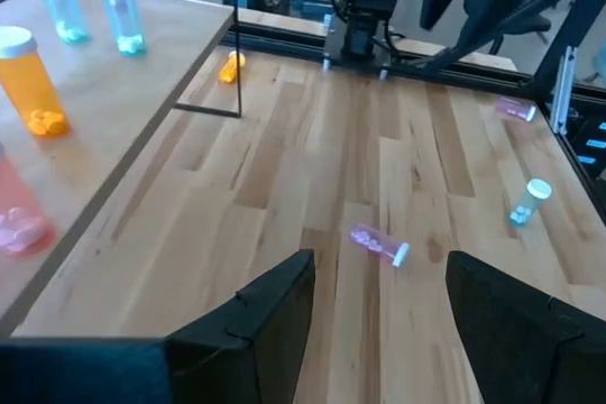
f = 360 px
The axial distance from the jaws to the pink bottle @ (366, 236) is twenty-eight centimetres.
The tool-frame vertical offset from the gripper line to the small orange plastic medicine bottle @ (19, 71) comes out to six centimetres up.
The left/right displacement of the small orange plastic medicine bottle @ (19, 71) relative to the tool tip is twenty centimetres left.
